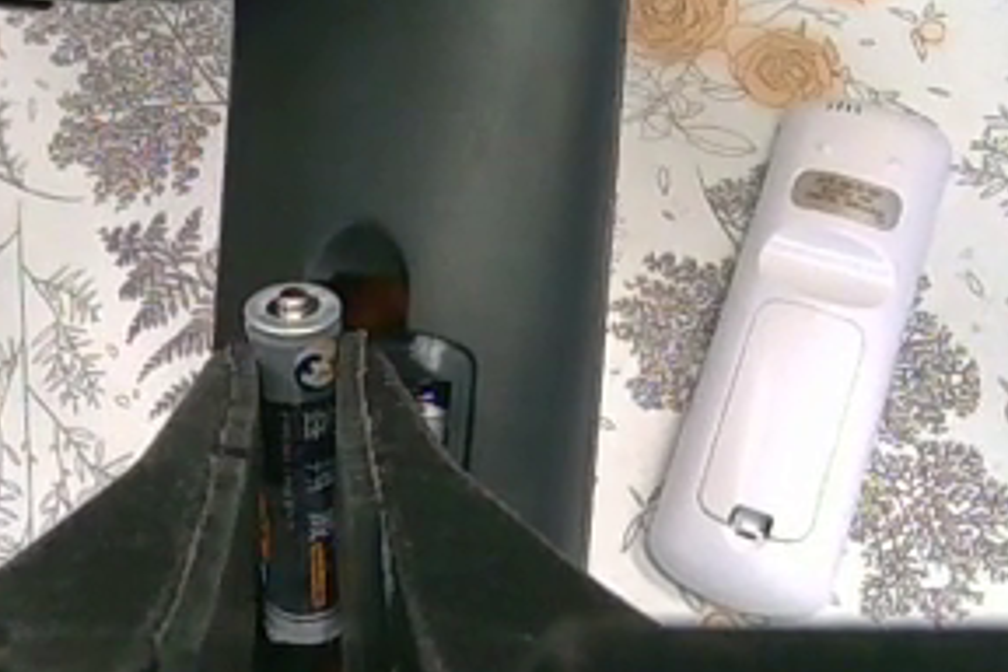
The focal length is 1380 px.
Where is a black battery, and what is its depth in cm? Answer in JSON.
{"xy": [302, 456], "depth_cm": 13.9}
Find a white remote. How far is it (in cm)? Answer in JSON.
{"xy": [785, 369], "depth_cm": 34.8}
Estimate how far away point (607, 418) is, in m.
0.376
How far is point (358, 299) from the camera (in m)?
0.150
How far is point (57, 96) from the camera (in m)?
0.462
